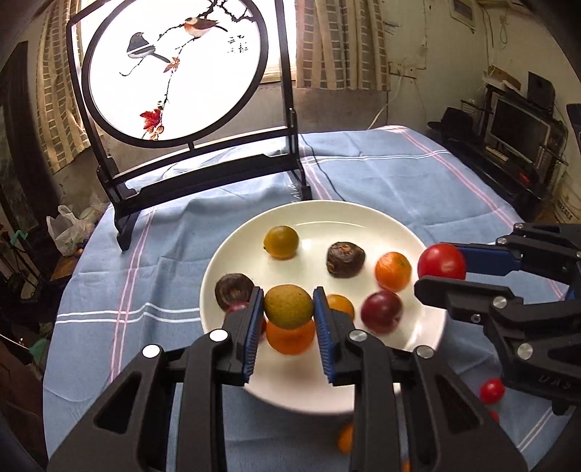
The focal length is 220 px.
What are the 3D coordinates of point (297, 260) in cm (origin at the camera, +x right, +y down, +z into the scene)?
(1.3, 2.7, 26.8)

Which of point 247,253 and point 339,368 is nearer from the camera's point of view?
point 339,368

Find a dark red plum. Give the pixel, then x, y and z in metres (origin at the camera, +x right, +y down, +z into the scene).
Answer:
(381, 312), at (0.082, 0.064, 0.174)

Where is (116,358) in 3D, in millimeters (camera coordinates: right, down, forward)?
(-204, 143, 179)

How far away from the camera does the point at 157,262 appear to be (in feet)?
0.93

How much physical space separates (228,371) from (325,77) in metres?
0.96

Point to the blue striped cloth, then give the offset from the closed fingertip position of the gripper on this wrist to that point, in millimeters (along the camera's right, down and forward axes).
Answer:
(381, 171), offset (197, -175, 290)

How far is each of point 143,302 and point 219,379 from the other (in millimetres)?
241

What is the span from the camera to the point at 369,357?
0.06 metres

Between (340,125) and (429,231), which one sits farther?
(340,125)

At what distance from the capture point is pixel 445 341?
0.17 metres

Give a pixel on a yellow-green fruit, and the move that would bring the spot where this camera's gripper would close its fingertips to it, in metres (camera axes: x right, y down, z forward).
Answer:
(288, 306), offset (0.001, -0.001, -0.024)

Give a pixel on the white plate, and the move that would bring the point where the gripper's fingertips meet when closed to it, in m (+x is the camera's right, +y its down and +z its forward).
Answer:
(320, 214), offset (0.045, -0.067, 0.168)

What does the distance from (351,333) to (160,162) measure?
1.226 feet

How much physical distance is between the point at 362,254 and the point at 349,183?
0.643ft

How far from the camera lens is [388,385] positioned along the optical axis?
0.166ft

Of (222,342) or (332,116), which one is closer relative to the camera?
(222,342)

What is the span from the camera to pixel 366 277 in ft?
0.79

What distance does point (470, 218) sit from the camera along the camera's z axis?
29.9cm

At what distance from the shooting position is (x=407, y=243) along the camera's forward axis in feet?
0.80

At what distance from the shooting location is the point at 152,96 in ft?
0.78
